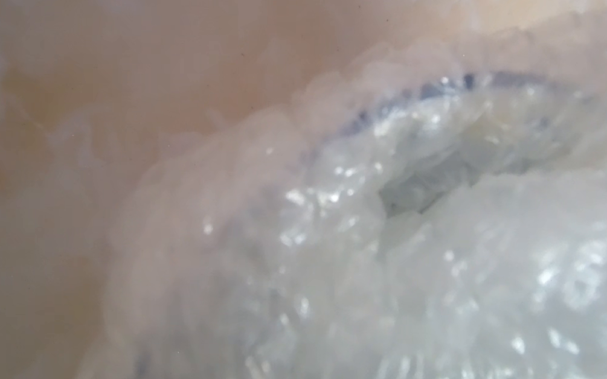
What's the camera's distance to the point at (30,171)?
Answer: Looks like 3.4in.
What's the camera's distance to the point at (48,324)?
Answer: Looks like 3.8in.
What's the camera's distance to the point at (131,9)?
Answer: Looks like 3.4in.
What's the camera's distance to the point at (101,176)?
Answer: Looks like 3.7in.
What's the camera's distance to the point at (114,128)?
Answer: Looks like 3.6in.
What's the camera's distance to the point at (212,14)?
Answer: Looks like 3.7in.
